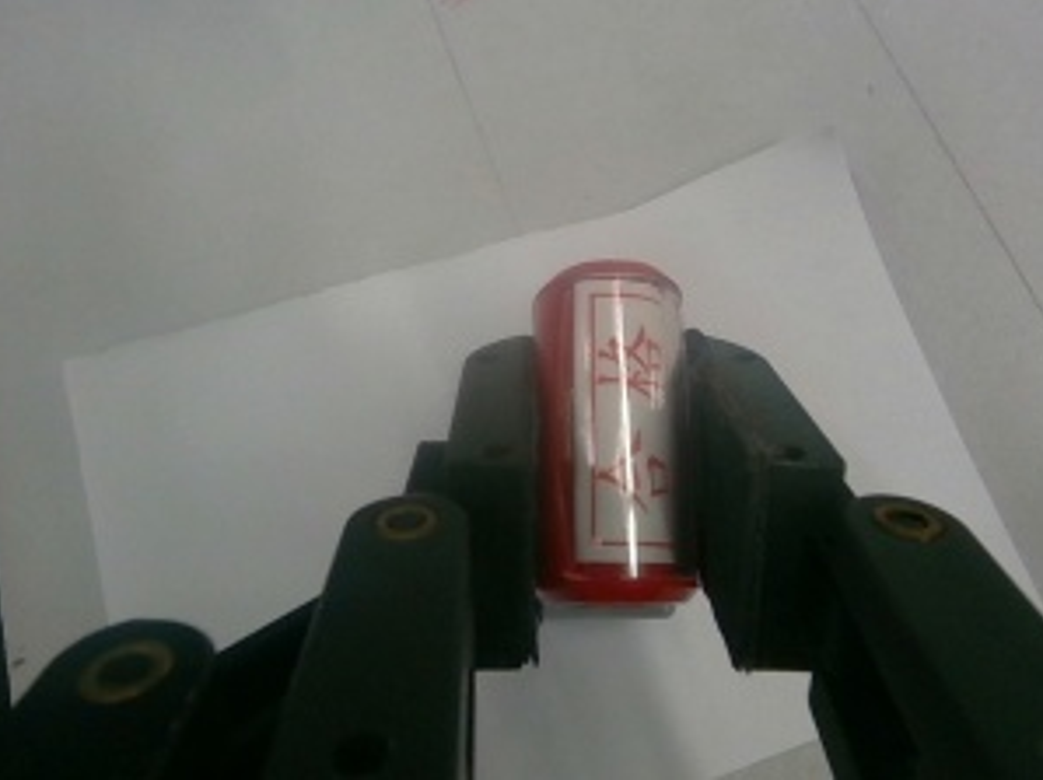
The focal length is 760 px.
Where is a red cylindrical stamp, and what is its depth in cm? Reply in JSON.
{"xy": [607, 309], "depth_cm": 9.5}
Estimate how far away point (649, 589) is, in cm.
8.5
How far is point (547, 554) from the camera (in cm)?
8.7
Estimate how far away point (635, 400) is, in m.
0.091
